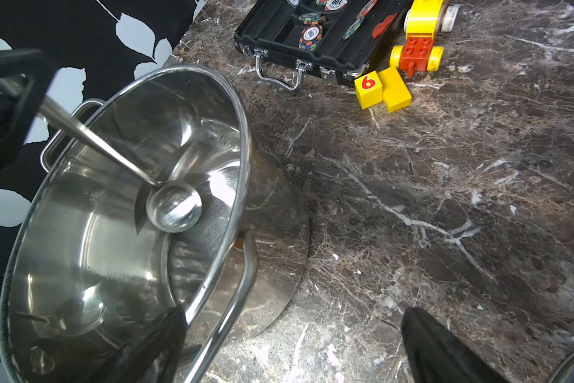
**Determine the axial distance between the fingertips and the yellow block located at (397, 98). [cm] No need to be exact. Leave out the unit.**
25

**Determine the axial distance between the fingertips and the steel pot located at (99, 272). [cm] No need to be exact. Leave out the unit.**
13

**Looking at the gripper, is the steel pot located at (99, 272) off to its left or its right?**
left

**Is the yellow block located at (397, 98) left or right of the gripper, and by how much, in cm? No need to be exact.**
14 to the right

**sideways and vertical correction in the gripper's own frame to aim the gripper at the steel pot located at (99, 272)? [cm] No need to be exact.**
23 to the left, 11 down

